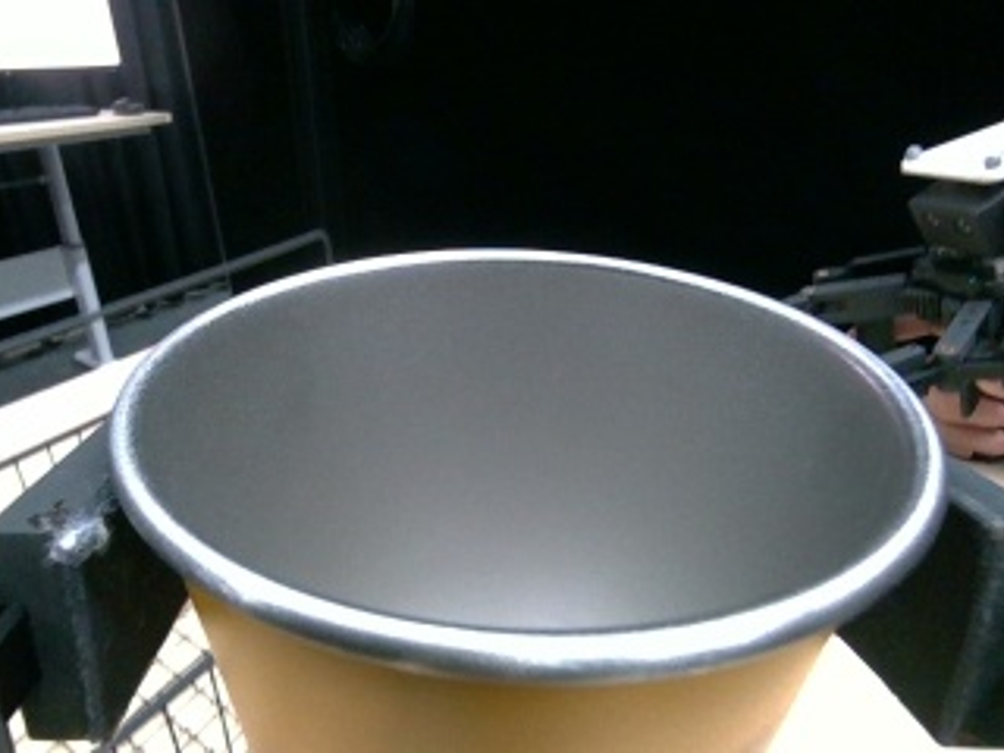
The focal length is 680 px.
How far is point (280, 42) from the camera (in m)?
1.509
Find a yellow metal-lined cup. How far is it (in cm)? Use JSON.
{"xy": [531, 484], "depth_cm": 10.8}
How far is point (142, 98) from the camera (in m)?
2.228
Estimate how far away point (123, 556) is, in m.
0.068
